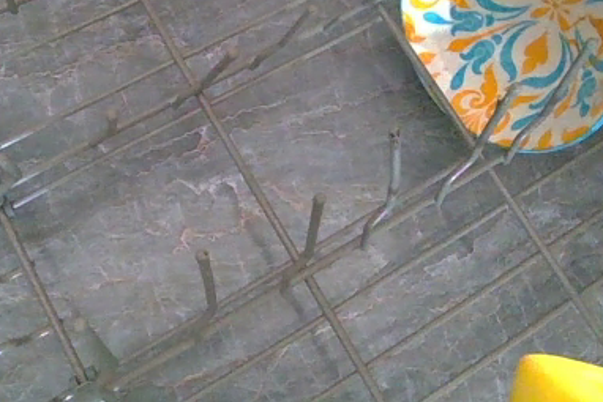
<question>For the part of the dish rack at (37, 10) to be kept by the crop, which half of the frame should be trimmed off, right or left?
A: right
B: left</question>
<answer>A</answer>
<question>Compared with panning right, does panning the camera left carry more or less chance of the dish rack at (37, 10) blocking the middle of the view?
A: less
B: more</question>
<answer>B</answer>
